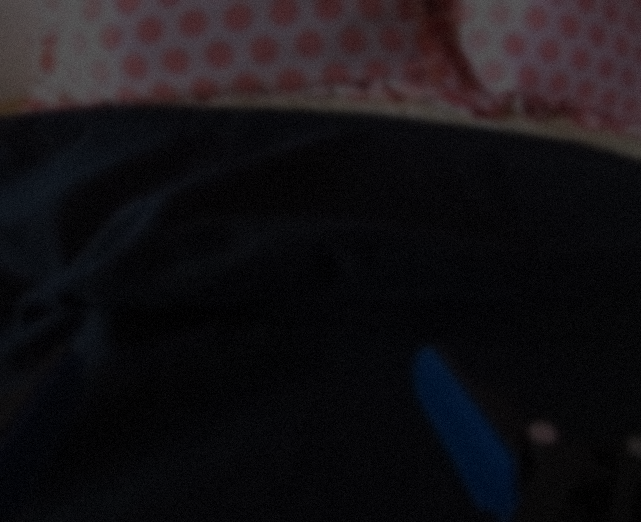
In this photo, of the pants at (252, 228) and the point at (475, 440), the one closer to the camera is the point at (475, 440).
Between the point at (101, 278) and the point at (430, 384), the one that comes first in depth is the point at (430, 384).
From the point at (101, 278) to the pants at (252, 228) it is 0.07 meters.
